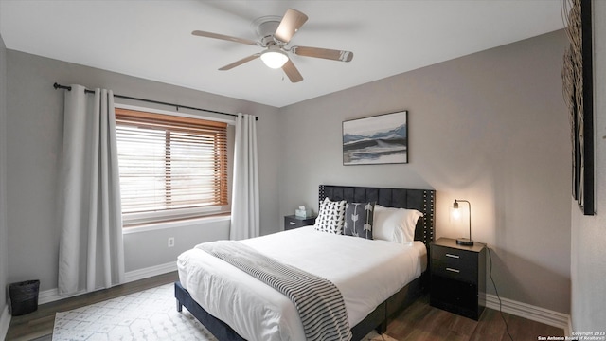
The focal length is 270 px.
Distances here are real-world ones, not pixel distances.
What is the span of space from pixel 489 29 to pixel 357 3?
4.09 feet

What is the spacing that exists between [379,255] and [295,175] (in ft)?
8.18

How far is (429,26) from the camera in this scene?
2.21 metres

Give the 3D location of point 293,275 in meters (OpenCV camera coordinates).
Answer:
(-0.07, 0.73, 1.88)

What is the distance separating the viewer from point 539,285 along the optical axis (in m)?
2.38

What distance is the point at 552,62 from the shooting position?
230 cm

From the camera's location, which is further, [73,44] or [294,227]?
[294,227]

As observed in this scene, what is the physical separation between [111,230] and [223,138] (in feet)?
6.61

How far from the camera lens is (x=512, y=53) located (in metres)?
2.50

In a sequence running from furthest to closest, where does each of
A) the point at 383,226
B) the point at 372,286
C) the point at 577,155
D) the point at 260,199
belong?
the point at 260,199 > the point at 383,226 > the point at 372,286 > the point at 577,155

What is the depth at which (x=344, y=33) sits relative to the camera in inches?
90.9

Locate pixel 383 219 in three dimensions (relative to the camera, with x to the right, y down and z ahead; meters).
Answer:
(0.90, 0.55, 3.01)

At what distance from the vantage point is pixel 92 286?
115 inches

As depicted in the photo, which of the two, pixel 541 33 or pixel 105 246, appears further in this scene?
pixel 105 246

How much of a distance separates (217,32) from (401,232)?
8.52ft

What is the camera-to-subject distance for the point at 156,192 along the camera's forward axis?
3.77 m

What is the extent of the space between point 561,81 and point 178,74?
3.86 meters

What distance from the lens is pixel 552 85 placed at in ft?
7.58

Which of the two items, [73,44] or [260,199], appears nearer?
[73,44]

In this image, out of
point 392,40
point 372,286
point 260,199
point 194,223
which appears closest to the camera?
point 372,286

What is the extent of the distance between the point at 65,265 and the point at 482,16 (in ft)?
14.8

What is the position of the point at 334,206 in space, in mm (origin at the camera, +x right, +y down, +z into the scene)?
(399, 447, 3367)

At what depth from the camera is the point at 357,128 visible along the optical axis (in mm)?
3721
